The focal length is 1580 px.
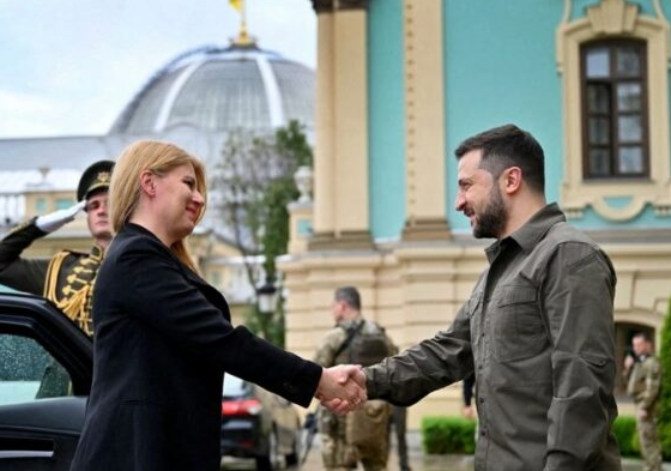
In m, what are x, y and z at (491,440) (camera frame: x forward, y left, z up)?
(5.07, -0.50, -0.66)

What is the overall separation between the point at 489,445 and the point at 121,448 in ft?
4.00

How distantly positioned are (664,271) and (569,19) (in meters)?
4.18

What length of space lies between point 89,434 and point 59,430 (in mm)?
1333

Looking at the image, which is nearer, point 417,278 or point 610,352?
point 610,352

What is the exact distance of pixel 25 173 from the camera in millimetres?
50329

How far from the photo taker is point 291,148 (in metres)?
51.2

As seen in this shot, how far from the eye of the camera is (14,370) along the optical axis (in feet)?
20.2

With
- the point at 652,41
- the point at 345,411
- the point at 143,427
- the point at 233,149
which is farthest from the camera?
the point at 233,149

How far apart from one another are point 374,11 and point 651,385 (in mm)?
9636

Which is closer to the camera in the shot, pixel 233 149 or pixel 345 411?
pixel 345 411

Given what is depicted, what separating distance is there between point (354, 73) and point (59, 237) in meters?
12.7

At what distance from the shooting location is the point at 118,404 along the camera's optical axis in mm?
4635

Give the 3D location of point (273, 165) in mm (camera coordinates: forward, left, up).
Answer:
(51491, 2015, 2270)

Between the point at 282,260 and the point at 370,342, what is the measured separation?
1534 centimetres

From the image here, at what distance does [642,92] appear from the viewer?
80.4ft

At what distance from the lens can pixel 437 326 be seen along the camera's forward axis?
24538 millimetres

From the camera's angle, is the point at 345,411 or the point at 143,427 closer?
the point at 143,427

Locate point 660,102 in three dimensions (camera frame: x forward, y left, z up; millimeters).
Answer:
(24267, -5012, 2049)

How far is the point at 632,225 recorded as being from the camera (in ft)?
79.9

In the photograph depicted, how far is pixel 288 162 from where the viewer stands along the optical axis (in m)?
51.1

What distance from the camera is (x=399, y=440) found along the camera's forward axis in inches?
764

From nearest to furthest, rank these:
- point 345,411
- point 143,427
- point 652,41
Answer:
point 143,427, point 345,411, point 652,41
